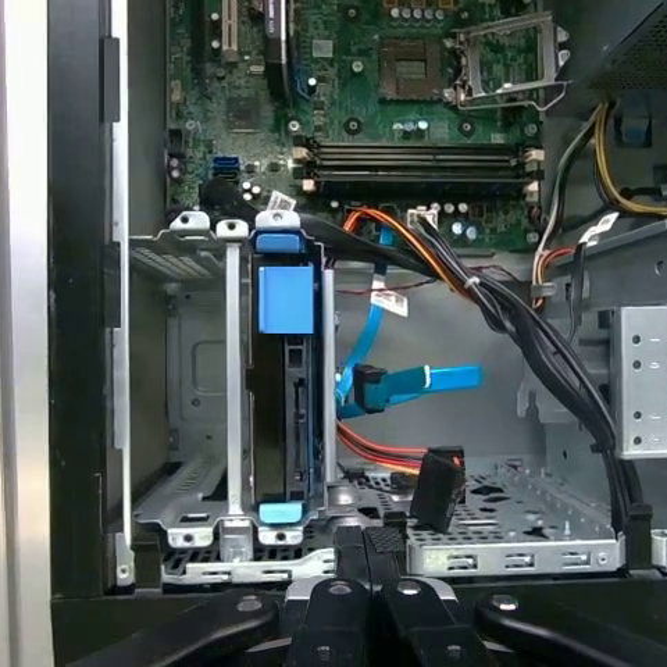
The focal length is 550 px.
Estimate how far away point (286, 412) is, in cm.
22.0
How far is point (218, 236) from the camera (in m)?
0.214
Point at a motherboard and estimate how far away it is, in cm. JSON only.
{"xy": [324, 104], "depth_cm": 35.8}
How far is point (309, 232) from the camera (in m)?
0.290
